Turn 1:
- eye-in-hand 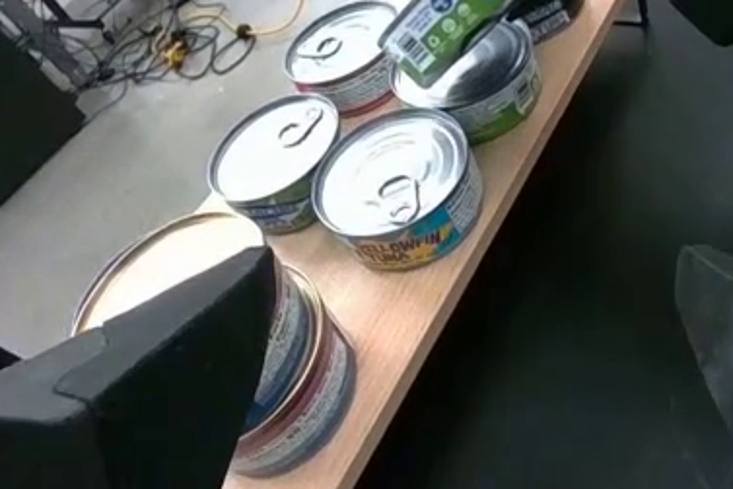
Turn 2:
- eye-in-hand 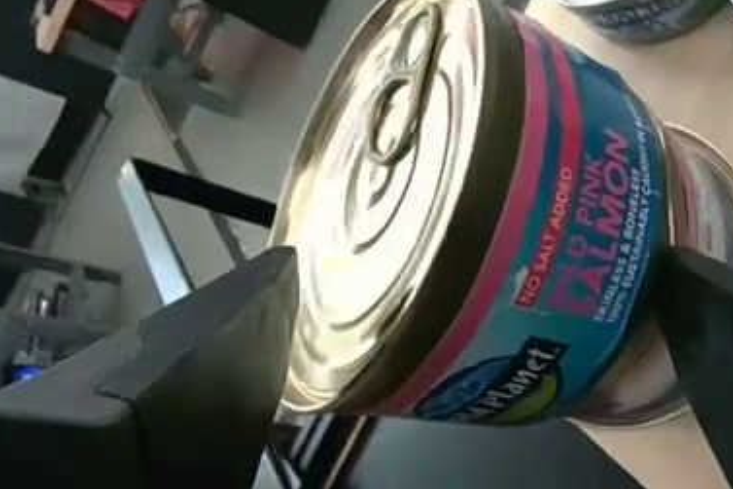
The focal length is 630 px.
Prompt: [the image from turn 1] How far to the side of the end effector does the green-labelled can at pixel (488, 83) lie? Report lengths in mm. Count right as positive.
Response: +25

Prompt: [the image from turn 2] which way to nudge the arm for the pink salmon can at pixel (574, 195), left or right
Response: right

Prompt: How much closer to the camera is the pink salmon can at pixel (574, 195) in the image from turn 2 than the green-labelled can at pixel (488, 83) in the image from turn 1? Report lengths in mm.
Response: 240

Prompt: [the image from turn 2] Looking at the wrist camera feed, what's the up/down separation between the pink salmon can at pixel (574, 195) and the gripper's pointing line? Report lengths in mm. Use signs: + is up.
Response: +16

